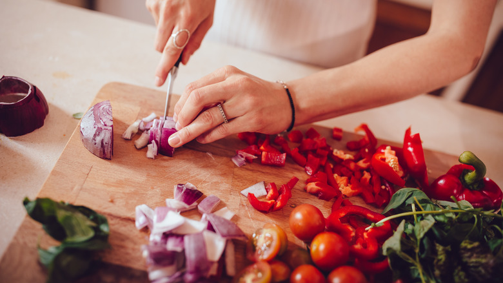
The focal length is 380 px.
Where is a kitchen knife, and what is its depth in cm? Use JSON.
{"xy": [170, 84], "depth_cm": 44.7}
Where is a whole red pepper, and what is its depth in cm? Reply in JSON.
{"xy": [467, 184], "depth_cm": 45.7}
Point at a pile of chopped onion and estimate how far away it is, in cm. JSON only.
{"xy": [153, 135], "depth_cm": 42.8}
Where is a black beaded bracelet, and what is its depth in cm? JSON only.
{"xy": [291, 104], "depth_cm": 45.9}
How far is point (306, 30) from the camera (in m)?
0.616
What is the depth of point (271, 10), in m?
0.601
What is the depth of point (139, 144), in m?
0.428
